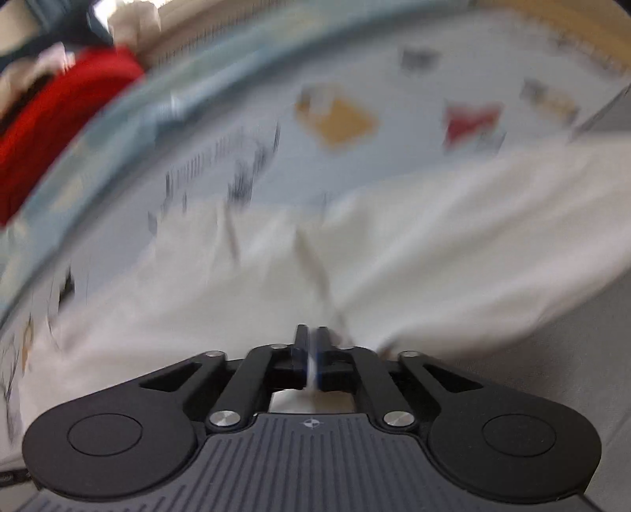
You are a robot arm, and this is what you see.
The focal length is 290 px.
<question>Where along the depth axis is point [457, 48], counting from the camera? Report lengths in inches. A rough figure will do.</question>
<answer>13 in</answer>
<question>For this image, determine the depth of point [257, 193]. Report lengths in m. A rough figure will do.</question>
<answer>0.29 m</answer>
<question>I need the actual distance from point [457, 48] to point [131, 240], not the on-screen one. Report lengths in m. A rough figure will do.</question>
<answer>0.55 m</answer>
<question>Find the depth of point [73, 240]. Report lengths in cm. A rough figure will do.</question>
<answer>42 cm</answer>
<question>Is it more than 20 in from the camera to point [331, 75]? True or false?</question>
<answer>false</answer>
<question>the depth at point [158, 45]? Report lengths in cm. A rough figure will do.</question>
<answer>75 cm</answer>
